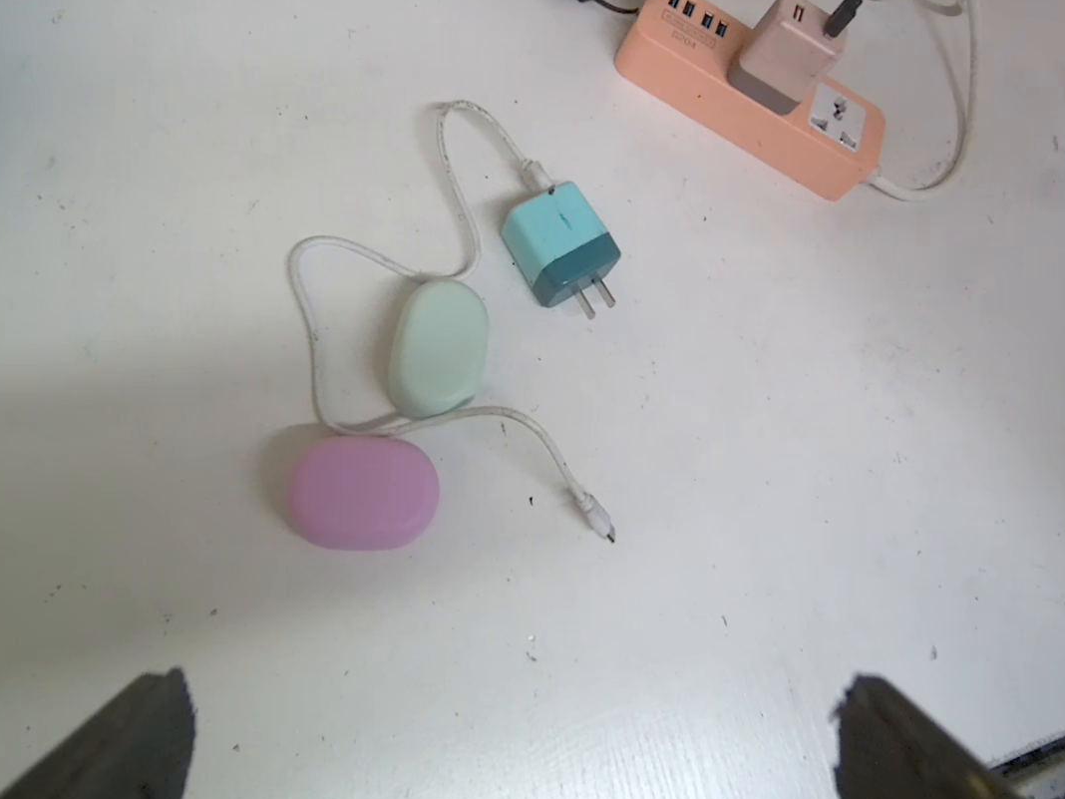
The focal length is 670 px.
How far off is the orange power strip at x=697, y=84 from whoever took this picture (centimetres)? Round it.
approximately 37 cm
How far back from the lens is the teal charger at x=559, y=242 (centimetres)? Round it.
approximately 31 cm
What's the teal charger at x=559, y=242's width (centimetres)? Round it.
approximately 5 cm
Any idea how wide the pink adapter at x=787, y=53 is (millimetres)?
approximately 42 mm
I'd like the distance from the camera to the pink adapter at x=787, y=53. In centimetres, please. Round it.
approximately 33 cm
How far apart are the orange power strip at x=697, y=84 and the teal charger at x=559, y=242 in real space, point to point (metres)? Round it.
approximately 0.14 m
